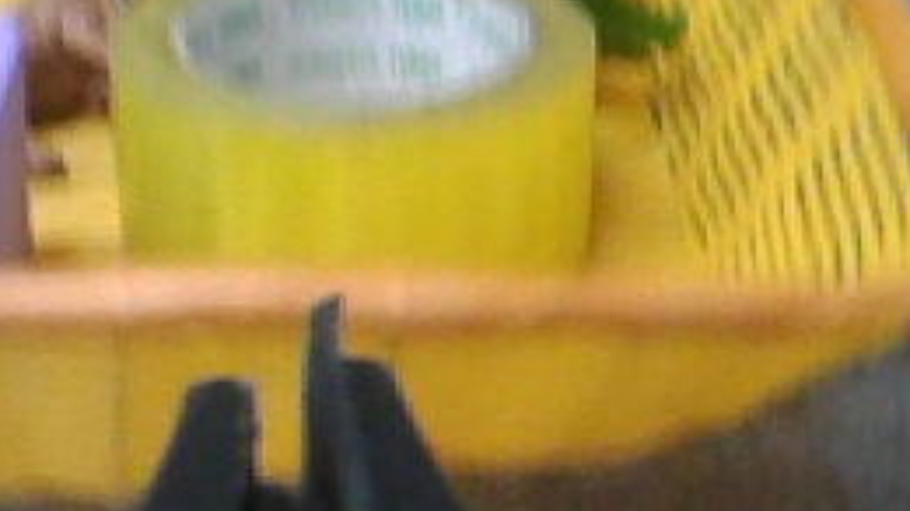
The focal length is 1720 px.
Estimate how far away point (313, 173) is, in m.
0.34
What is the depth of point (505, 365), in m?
0.30
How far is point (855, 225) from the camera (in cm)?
32.7
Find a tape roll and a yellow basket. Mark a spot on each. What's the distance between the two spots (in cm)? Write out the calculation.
Tape roll: pixel (323, 110), depth ≈ 35.2 cm
Yellow basket: pixel (813, 197), depth ≈ 34.8 cm
Difference in the image plane ≈ 10.0 cm
Depth difference = 35.2 - 34.8 = 0.4 cm
Straight-line distance = √(difference in the image plane² + depth difference²) = √(10.0² + 0.4²) = 10.0 cm
